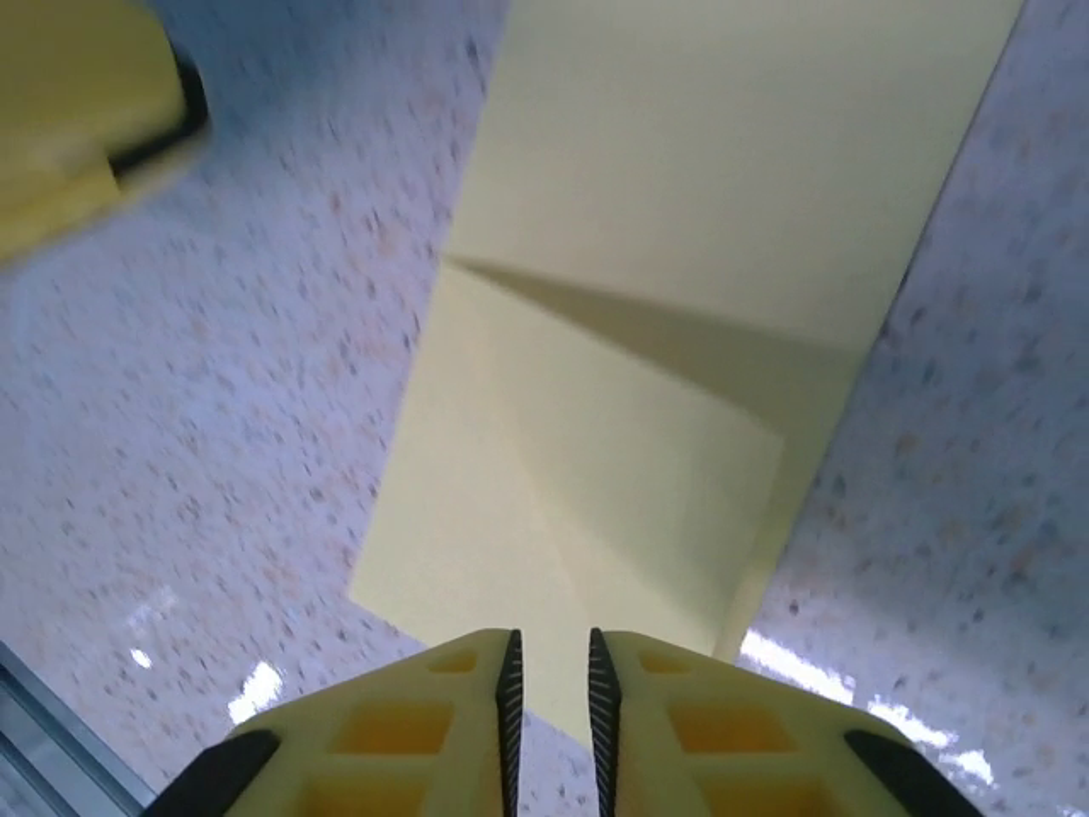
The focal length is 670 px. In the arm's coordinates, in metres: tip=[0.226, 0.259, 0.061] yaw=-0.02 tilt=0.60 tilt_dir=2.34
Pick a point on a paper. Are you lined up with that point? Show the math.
Paper: at (705, 179)
Where the gripper would land, going straight down: (666, 566)
Offset right in the picture ≈ 0.009 m
Offset up in the picture ≈ 0.079 m
Picture right, in the arm's axes = (cos(yaw), sin(yaw)) = (cos(-0.02), sin(-0.02)) = (1.000, -0.020)
Picture up, in the arm's axes = (-sin(yaw), cos(yaw)) = (0.020, 1.000)
Move = offset right · picture right + offset up · picture up = 0.009 · (1.000, -0.020) + 0.079 · (0.020, 1.000) = (0.011, 0.079) m
Goal = tip + move = (0.226, 0.259) + (0.011, 0.079) = (0.237, 0.338) m
Length of the move = √(0.011² + 0.079²) = 0.080 m
Lined up (within 0.02 m)? 0.080 ≥ 0.02, so no
